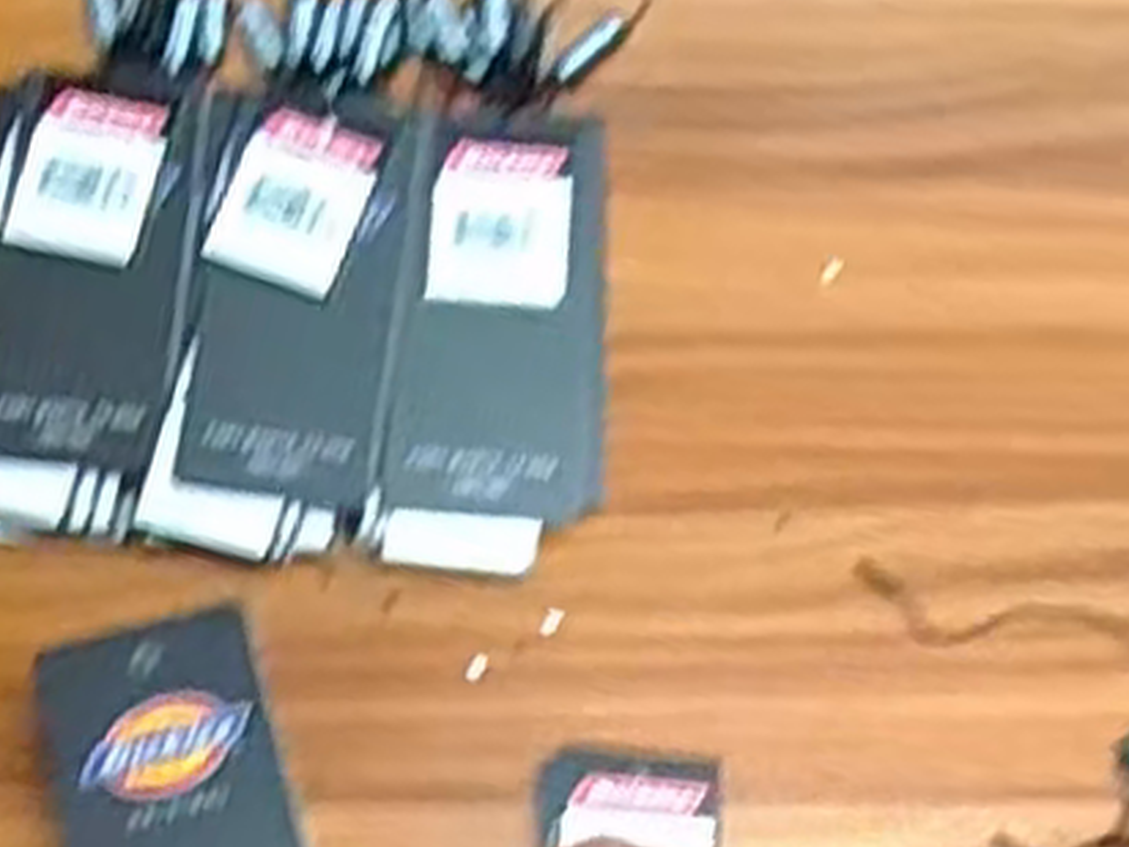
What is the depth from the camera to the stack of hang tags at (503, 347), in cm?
43.9
